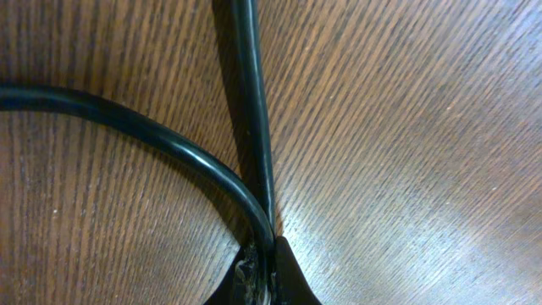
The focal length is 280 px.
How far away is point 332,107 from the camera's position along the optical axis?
0.242 feet

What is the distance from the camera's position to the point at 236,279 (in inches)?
2.54

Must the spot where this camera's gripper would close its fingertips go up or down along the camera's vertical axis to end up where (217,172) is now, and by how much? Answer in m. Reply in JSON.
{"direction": "up", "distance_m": 0.029}

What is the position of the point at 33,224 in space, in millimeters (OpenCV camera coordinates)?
(-69, 21, 79)

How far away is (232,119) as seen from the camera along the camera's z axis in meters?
0.071

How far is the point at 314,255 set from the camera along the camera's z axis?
105mm

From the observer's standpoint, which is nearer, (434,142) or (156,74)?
(156,74)

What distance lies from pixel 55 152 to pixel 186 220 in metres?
0.039

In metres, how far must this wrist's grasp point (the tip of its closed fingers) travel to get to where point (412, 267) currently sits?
0.070

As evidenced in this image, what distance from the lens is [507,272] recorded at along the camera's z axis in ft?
0.447

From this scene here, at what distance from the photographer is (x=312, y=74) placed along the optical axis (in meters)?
0.068

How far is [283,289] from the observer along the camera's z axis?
6.1cm

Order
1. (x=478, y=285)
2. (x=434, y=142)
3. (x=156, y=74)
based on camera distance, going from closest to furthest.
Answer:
(x=156, y=74), (x=434, y=142), (x=478, y=285)

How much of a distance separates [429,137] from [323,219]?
4.3 cm

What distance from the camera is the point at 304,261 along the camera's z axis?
0.106 meters

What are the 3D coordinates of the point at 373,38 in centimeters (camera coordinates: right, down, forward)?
(2.4, -2.8, 6.6)

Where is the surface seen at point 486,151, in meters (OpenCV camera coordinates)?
(0.072, -0.001, 0.091)

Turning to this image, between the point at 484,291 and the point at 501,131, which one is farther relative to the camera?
the point at 484,291

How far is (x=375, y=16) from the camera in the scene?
63 millimetres

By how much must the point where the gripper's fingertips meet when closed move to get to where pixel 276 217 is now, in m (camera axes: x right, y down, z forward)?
(0.003, -0.012, -0.003)

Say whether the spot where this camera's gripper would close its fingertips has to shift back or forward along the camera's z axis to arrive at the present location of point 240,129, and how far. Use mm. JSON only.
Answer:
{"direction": "back", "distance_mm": 22}

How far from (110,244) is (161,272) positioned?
0.021 meters

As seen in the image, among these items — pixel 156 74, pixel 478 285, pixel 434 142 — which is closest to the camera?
pixel 156 74

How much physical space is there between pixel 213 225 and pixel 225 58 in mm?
53

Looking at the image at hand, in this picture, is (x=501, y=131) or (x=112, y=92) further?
(x=501, y=131)

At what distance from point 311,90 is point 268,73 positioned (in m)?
0.012

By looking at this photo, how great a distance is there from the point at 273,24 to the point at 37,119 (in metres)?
0.059
